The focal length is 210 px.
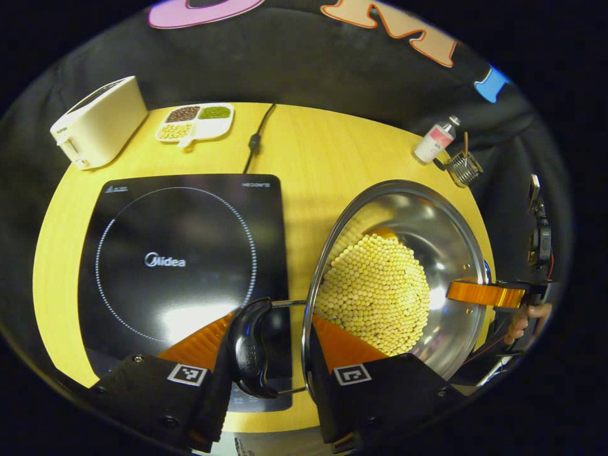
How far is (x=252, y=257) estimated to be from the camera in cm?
19.7

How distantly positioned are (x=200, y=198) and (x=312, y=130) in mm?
309

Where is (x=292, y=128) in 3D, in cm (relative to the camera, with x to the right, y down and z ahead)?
(-1.7, -24.0, 38.3)

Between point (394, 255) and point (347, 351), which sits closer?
point (347, 351)

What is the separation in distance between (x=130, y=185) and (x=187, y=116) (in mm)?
248

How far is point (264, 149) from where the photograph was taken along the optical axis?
0.335 metres

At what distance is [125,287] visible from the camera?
0.139 metres

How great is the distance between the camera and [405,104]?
0.406 metres

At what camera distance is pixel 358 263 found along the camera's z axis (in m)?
0.199

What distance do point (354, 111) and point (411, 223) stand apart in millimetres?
425

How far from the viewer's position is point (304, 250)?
26.9 centimetres

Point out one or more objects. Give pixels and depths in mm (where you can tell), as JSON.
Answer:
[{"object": "white divided dish", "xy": [195, 121], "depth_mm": 315}, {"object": "black induction cooktop", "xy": [182, 259], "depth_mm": 174}, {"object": "shiny steel pot", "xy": [436, 253], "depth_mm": 222}, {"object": "cream toaster", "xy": [100, 123]}, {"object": "round yellow table", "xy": [322, 158], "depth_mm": 361}]

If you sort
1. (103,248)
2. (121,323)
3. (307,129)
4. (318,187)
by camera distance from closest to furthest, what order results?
1. (121,323)
2. (103,248)
3. (318,187)
4. (307,129)

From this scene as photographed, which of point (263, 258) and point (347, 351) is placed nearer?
point (347, 351)

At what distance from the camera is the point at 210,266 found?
0.590 ft

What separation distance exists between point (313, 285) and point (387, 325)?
0.424 ft

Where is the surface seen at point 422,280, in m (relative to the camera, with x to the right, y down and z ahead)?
(0.155, 0.072, 0.220)

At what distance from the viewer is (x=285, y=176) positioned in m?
0.320
